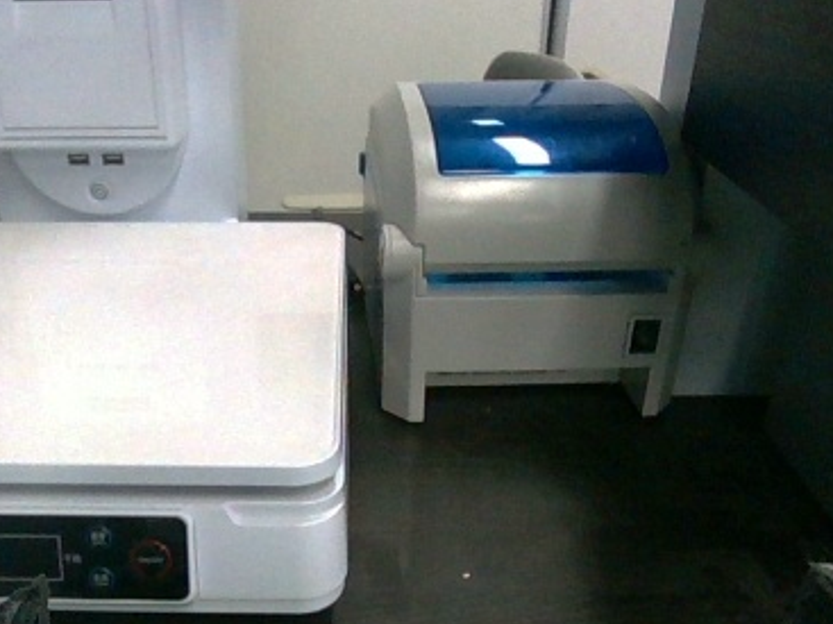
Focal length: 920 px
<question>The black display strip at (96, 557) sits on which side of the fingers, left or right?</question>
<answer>Left</answer>
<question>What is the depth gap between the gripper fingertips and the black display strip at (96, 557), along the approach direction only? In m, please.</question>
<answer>0.209 m</answer>
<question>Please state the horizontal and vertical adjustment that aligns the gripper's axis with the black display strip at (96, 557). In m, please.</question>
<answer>Left by 0.105 m; down by 0.165 m</answer>
